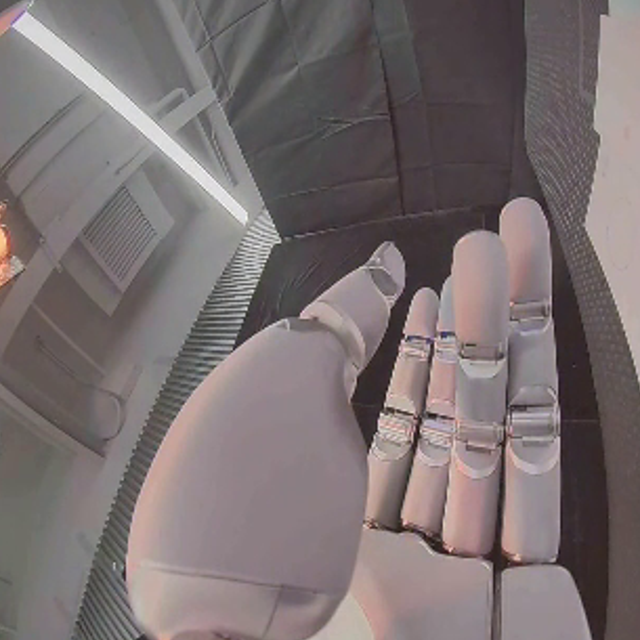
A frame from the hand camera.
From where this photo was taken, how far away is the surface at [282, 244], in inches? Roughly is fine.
64 inches
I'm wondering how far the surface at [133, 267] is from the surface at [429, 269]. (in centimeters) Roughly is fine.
189 centimeters
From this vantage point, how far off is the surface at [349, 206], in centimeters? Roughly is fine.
139 centimeters
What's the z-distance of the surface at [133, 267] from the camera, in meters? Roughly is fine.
1.78 meters
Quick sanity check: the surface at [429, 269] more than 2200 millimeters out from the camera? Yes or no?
no
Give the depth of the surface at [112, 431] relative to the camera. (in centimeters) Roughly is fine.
140 centimeters
